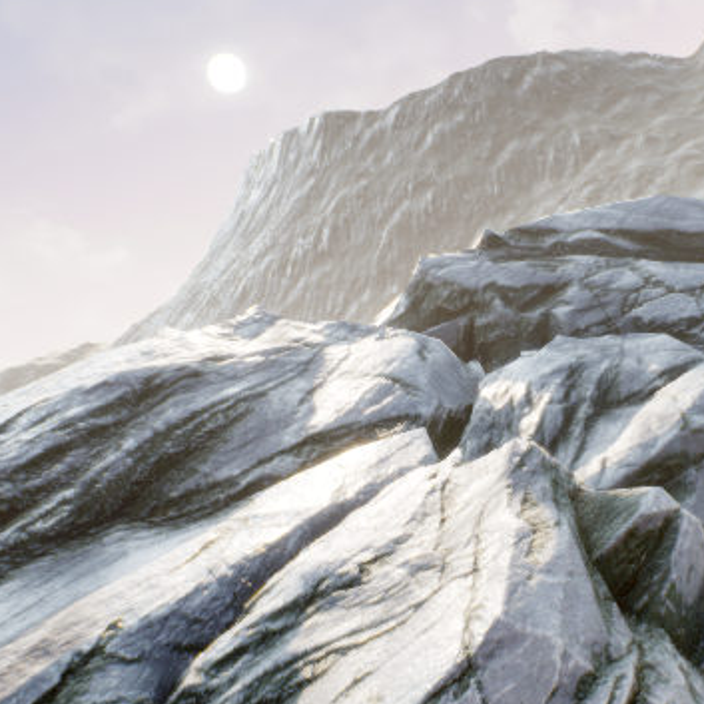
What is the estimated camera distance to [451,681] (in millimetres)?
4284

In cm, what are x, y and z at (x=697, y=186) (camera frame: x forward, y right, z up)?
(5751, 3394, 1627)

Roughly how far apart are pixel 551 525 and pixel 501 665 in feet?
5.19

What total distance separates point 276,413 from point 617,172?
71.2 m

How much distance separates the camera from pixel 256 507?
10.7 meters

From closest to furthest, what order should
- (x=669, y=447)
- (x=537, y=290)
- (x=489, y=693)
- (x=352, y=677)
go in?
(x=489, y=693), (x=352, y=677), (x=669, y=447), (x=537, y=290)

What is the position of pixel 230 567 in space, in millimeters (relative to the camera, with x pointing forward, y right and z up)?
(8592, -1461, -2718)

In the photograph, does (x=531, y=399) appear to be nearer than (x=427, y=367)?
Yes

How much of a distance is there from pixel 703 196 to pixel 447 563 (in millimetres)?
56905

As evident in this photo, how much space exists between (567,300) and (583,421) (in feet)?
24.0

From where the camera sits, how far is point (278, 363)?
53.4ft

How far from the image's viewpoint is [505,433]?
43.0 feet

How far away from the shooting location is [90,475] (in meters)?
12.8

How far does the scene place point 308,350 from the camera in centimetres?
1687

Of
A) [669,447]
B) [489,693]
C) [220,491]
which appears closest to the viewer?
[489,693]

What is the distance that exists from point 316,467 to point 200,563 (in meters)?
2.89

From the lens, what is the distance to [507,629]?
4.42m

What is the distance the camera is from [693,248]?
20.1m

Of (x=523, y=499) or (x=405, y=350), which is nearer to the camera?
(x=523, y=499)

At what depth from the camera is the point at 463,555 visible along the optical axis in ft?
18.5

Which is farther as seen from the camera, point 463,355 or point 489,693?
point 463,355

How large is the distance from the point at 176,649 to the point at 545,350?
36.3ft

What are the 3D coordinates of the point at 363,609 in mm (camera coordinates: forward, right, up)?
(5932, 152, -2319)
